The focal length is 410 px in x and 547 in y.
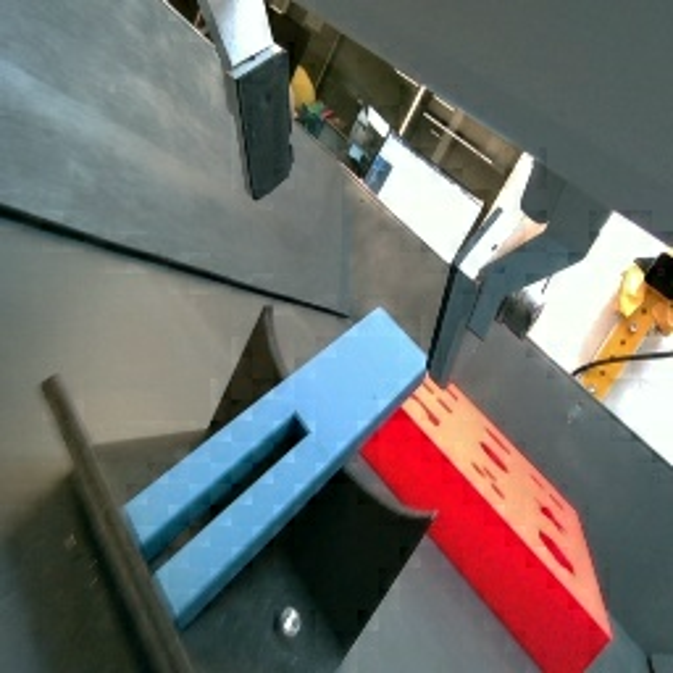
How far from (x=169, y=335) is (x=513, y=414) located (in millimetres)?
458

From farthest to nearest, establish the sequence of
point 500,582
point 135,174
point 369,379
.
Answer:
point 135,174, point 500,582, point 369,379

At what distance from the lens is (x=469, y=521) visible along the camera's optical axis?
1.070 feet

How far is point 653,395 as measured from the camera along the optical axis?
550mm

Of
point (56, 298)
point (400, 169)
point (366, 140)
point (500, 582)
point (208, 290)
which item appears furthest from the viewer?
point (366, 140)

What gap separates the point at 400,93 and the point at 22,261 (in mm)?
4643

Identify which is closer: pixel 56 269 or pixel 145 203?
pixel 56 269

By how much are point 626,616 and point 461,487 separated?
1.035 ft

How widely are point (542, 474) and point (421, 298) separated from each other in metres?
0.248

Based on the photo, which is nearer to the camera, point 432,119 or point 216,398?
point 216,398

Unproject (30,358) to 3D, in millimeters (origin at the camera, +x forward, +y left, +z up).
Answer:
(205, 151, -9)

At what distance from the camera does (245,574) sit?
187 mm

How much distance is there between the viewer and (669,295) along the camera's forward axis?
0.513 meters

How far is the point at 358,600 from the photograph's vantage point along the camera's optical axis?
0.622 feet

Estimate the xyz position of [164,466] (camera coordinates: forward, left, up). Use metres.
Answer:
(0.201, 0.081, -0.048)

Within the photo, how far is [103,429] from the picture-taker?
0.669ft

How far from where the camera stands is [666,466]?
0.480m

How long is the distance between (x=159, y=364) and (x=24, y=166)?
14.1 cm

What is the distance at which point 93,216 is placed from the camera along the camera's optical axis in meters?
0.318

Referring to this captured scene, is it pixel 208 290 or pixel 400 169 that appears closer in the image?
pixel 208 290

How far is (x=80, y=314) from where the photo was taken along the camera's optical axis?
254 mm

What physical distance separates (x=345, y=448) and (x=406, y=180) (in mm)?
1998

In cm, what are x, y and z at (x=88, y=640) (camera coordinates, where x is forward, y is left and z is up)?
(13.8, 8.2, -7.8)
